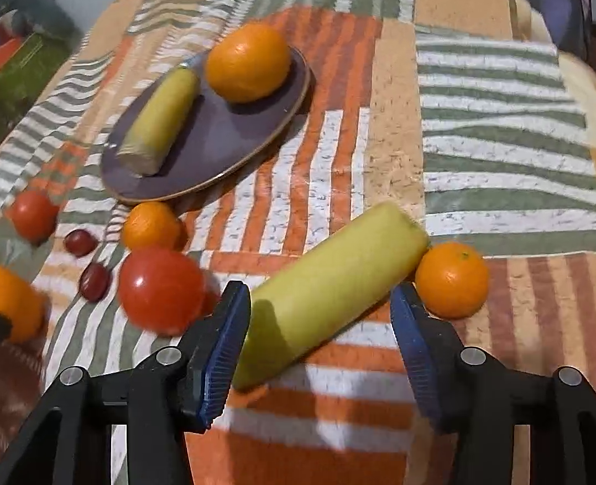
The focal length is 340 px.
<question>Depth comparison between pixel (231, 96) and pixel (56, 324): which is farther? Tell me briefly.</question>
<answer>Pixel (231, 96) is more distant.</answer>
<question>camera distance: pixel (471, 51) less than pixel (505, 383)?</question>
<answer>No.</answer>
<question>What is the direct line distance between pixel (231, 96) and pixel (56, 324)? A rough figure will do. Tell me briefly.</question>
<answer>About 8 in apart.</answer>
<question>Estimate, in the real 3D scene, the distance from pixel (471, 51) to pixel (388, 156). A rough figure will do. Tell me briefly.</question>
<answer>roughly 5 in</answer>
